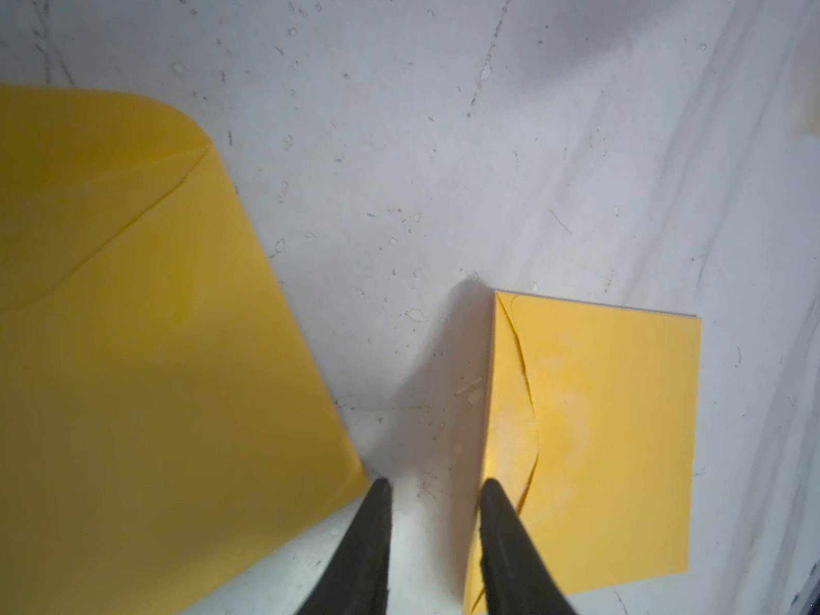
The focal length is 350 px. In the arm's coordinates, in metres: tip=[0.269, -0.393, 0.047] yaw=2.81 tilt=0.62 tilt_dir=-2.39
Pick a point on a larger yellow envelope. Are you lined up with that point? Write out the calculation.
Larger yellow envelope: pixel (116, 345)
Going straight down, the gripper lands at: (416, 462)
Error right in the image ~ -0.085 m
Error up in the image ~ 0.040 m
Image right, in the arm's axes = (cos(yaw), sin(yaw)) = (cos(2.81), sin(2.81)) = (-0.946, 0.326)
Image up, in the arm's axes = (-sin(yaw), cos(yaw)) = (-0.326, -0.946)
Move = error right * image right + error up * image up = -0.085 * (-0.946, 0.326) + 0.040 * (-0.326, -0.946) = (0.067, -0.066) m
New position = tip + move = (0.269, -0.393) + (0.067, -0.066) = (0.336, -0.459) m
Distance to move = sqrt(0.067**2 + (-0.066)**2) = 0.094 m
Lined up (within 0.02 m)? 0.094 >= 0.02, so no
